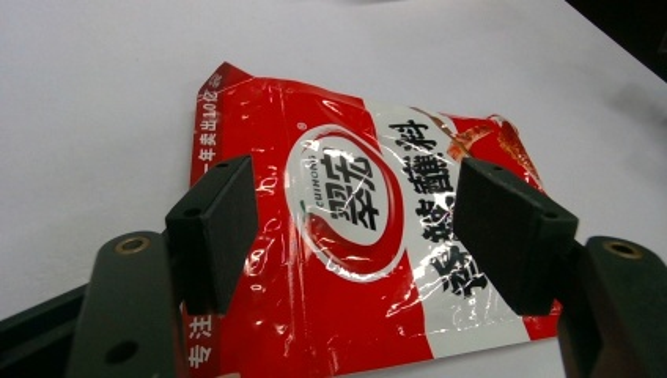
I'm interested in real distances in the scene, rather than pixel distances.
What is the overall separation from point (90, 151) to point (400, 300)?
15.3 centimetres

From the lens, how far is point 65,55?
0.566 ft

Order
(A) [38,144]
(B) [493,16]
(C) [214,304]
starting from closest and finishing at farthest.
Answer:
1. (C) [214,304]
2. (A) [38,144]
3. (B) [493,16]

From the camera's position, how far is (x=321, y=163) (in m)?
0.17

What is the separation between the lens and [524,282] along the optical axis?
79 mm

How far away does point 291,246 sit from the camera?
0.14m

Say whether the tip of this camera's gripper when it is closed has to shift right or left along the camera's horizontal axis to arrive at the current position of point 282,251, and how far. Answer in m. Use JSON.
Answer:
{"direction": "left", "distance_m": 0.026}

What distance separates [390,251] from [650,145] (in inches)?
13.27

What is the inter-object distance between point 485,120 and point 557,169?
0.08 m

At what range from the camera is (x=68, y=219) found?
0.435ft

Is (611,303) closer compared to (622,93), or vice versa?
(611,303)

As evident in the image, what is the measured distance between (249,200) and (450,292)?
11.0 cm

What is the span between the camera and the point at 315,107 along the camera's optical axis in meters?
0.19

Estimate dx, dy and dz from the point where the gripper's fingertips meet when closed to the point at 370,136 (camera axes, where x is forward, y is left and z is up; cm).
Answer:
(8.9, -1.6, 2.6)

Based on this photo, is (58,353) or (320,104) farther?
(320,104)

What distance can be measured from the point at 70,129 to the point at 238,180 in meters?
0.11

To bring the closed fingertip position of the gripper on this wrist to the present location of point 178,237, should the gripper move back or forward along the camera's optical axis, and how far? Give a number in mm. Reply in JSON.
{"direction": "back", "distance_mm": 35}

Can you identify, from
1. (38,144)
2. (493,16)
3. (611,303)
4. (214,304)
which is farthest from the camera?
(493,16)

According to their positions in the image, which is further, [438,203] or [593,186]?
[593,186]

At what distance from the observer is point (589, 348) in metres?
0.06

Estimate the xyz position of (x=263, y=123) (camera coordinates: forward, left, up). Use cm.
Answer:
(17.4, 3.6, 3.3)

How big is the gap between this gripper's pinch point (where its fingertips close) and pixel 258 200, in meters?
0.06

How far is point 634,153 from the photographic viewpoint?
1.028ft

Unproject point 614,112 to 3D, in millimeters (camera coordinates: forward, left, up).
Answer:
(344, -285, 78)

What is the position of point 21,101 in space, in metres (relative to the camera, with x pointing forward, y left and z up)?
(0.152, 0.140, 0.039)

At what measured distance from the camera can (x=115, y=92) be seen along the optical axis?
0.17 metres

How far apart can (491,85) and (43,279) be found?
316 millimetres
